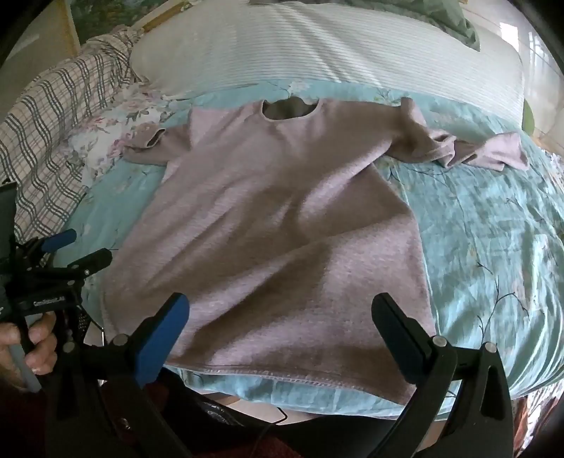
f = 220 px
what depth is the spot at pixel x=375, y=177 at
Give it in centimetres. -> 25 centimetres.
What is the distance between the camera and the spot at pixel x=340, y=334? Give it in centimetres. -> 14 centimetres.
Find the depth of the spot at pixel x=287, y=300. Give it in centimetres. -> 16 centimetres.
How far into the scene is the spot at pixel x=361, y=116, counting from the camera? Give it in centimetres. -> 36 centimetres.
How far does the spot at pixel x=211, y=362 lie from the point of view of this shot? Give it in centimetres. -> 14 centimetres.
